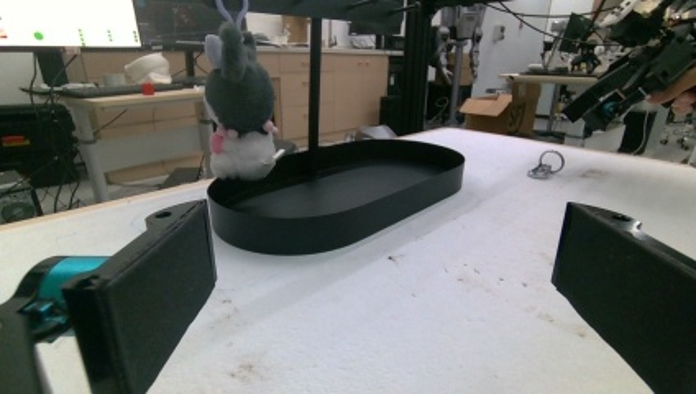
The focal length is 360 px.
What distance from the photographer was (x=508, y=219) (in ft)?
1.070

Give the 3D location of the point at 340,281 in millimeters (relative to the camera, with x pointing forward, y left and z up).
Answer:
(231, 5, -55)

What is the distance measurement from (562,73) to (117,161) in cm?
225.3

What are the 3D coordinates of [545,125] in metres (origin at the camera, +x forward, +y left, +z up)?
(3.404, -1.896, 0.686)

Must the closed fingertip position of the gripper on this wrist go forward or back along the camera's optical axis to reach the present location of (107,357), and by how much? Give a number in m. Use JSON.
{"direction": "back", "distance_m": 0.060}

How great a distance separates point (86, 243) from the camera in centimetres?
27.2

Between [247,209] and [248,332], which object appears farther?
[247,209]

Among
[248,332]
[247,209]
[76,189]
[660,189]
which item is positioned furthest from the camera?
[76,189]

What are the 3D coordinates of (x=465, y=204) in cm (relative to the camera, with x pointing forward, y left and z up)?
(35.9, -11.8, -0.7)

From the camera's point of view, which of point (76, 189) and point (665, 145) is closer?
point (76, 189)

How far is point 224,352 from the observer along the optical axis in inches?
6.84

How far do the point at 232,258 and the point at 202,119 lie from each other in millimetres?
1871

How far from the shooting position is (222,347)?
17.7 centimetres

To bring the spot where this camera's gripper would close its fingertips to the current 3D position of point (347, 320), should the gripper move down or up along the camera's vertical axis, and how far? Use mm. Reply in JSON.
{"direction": "down", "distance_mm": 61}

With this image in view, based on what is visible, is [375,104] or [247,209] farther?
[375,104]

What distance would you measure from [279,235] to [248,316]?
6.7 centimetres

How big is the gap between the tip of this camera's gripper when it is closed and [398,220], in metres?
0.203

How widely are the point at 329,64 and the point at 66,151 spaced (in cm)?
198.6

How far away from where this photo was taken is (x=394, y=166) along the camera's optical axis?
47.4 centimetres

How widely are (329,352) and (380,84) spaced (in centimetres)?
348.9

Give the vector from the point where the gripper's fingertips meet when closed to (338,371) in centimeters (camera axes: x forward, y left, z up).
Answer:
(5.0, 1.4, -7.3)

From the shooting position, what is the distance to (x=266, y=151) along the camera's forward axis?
0.315 m

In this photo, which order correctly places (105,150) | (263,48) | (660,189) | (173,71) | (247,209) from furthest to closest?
(263,48)
(173,71)
(105,150)
(660,189)
(247,209)

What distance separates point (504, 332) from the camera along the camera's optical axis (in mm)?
189

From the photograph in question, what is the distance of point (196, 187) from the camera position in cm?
39.1

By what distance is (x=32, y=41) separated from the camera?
1.259 m

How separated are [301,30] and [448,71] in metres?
1.408
